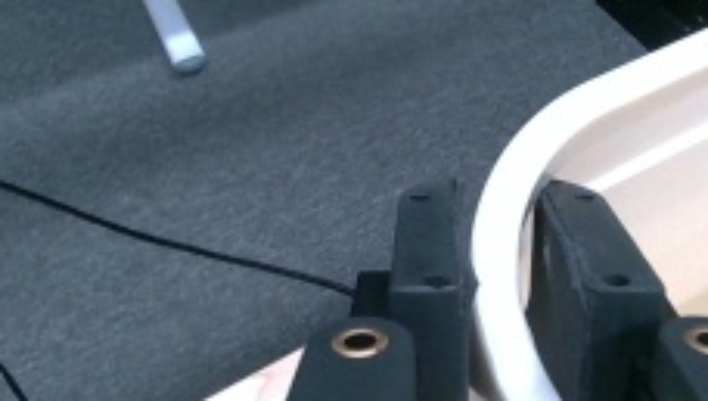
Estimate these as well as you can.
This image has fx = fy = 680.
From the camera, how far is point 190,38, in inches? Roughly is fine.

57 inches or so.

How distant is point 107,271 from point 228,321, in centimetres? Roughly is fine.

Close to 24 centimetres.

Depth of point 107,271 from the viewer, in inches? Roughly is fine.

The depth is 46 inches.

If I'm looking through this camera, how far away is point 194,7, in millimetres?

Approximately 1565 millimetres.

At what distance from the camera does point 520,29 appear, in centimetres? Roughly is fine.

That's 145 centimetres.

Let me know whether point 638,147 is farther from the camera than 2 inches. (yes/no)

yes

